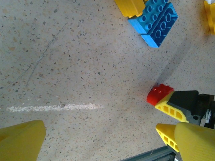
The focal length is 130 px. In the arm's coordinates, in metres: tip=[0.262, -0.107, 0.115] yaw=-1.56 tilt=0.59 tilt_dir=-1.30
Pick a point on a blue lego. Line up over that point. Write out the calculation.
Blue lego: pixel (156, 20)
Spot straight below the gripper: (67, 84)
Gap right in the image ≈ 0.138 m
Gap up in the image ≈ 0.086 m
Image right, in the arm's axes = (cos(yaw), sin(yaw)) = (cos(-1.56), sin(-1.56)) = (0.011, -1.000)
Image up, in the arm's axes = (-sin(yaw), cos(yaw)) = (1.000, 0.011)
Move = gap right · image right + gap up · image up = 0.138 · (0.011, -1.000) + 0.086 · (1.000, 0.011) = (0.088, -0.137) m
Goal = tip + move = (0.262, -0.107) + (0.088, -0.137) = (0.350, -0.244) m
Length of the move = √(0.088² + (-0.137)²) = 0.163 m
Lined up to begin with (within 0.02 m)? 0.163 ≥ 0.02, so no
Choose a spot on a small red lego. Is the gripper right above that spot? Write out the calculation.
Small red lego: pixel (159, 93)
Spot straight below the gripper: (67, 84)
Gap right in the image ≈ 0.170 m
Gap up in the image ≈ -0.046 m
Image right, in the arm's axes = (cos(yaw), sin(yaw)) = (cos(-1.56), sin(-1.56)) = (0.011, -1.000)
Image up, in the arm's axes = (-sin(yaw), cos(yaw)) = (1.000, 0.011)
Move = gap right · image right + gap up · image up = 0.170 · (0.011, -1.000) + (-0.046) · (1.000, 0.011) = (-0.044, -0.171) m
Goal = tip + move = (0.262, -0.107) + (-0.044, -0.171) = (0.218, -0.278) m
Length of the move = √((-0.044)² + (-0.171)²) = 0.177 m
Lined up (within 0.02 m)? 0.177 ≥ 0.02, so no
